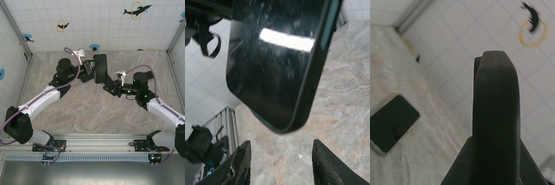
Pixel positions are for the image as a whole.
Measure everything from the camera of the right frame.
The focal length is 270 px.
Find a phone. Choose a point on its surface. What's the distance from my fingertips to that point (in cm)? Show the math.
Where the fingertips would meet: at (493, 150), depth ≈ 9.6 cm
Phone: at (388, 123), depth ≈ 51.9 cm
Forward = object depth - fingertip depth = 51.9 - 9.6 = 42.3 cm
Right of the fingertips ≈ -19.7 cm
Down from the fingertips ≈ 9.4 cm
Straight-line distance = √(forward² + right² + down²) = √(42.3² + (-19.7)² + 9.4²) = 47.6 cm
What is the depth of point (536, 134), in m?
0.71
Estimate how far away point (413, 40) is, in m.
0.85
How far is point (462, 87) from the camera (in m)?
0.79
